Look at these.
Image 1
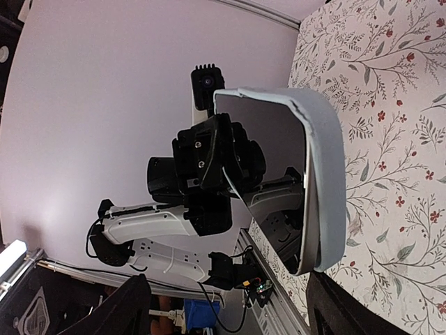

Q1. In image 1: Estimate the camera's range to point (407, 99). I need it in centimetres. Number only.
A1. 25.6

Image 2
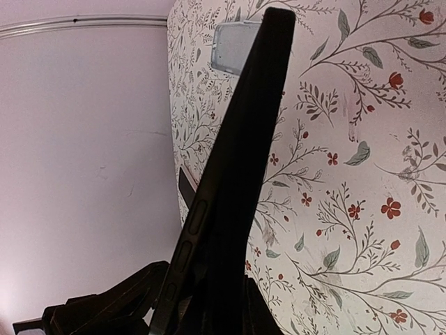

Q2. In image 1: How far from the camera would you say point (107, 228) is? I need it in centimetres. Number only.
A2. 39.1

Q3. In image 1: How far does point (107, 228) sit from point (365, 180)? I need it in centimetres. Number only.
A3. 44.7

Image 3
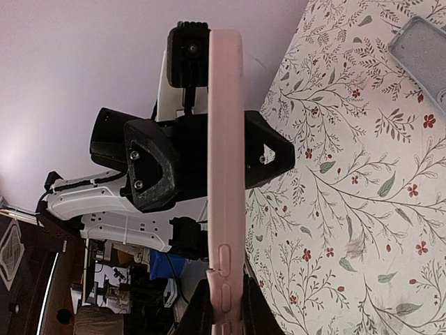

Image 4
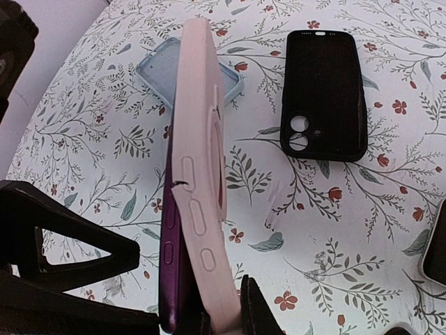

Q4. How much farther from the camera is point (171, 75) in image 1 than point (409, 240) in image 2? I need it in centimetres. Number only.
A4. 53.4

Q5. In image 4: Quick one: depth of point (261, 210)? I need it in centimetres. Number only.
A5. 19.1

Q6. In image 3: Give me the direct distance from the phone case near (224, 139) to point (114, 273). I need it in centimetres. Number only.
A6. 407.0

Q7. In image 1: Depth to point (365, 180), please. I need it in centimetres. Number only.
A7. 32.0

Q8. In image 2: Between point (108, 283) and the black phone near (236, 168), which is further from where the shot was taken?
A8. point (108, 283)

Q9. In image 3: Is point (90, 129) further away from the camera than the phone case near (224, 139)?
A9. Yes

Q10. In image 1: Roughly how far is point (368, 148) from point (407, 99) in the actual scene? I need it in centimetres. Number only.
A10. 10.1

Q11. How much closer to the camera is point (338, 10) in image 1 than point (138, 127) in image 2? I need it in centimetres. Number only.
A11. 21.2

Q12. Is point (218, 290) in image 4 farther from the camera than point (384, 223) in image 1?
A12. No

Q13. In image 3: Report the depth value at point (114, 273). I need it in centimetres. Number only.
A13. 330.3

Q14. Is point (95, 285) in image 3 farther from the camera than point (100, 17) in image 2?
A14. Yes

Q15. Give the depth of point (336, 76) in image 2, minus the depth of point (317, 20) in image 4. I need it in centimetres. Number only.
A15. -6.3

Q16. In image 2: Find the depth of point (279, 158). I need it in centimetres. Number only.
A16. 26.0

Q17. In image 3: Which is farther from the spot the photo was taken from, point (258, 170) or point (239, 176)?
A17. point (258, 170)

